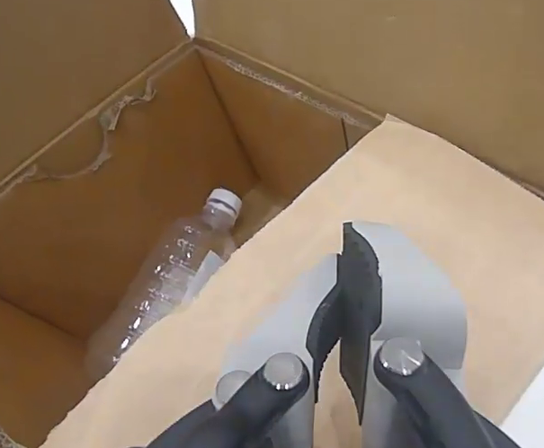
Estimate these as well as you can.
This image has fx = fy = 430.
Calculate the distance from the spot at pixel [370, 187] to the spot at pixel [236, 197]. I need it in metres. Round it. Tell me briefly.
Around 0.21 metres, point to point.
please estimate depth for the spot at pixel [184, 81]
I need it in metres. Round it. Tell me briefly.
0.34 metres.
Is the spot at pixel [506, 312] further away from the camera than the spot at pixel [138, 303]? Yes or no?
No.
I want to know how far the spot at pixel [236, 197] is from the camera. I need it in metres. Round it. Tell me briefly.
About 0.40 metres from the camera.
